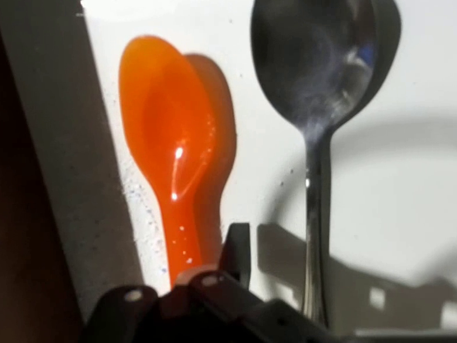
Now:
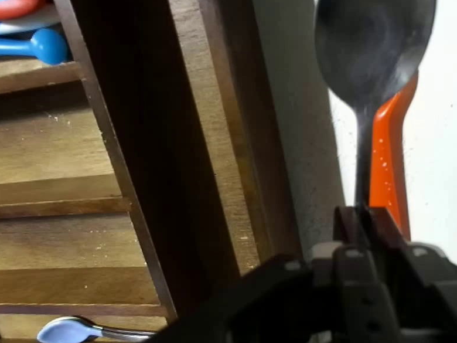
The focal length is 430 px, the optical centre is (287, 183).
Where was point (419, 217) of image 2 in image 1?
hidden
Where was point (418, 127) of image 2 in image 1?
[239, 209]
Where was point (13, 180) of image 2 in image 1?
out of view
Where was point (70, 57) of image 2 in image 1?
out of view
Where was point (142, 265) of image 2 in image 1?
out of view
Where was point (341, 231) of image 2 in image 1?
on the gripper
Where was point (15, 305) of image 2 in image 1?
out of view
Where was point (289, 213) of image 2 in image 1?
[62, 319]
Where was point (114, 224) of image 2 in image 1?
out of view
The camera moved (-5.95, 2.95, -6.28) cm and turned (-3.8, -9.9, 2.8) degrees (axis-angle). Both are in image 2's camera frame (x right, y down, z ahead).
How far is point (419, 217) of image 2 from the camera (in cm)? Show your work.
In image 1: hidden, so can't triangulate
Depth by eye ≈ 25.1 cm
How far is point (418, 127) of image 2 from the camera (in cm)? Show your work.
In image 1: (239, 209)
Lens distortion: small
Corrected for the turn = (239, 209) rotated by (3.8, 9.9, -2.8) degrees = (314, 181)
Parallax in x = 314 - 418 = -104 px
Pixels from centre = 314 - 287 = 27 px
Depth = (focal length × move right - pixels from centre × move ahead) / parallax = (430 × (-5.95) - 27 × (-6.28)) / (-104) = (-2558.5 - (-169.56)) / (-104) = -2388.94 / (-104) = 23.0 cm
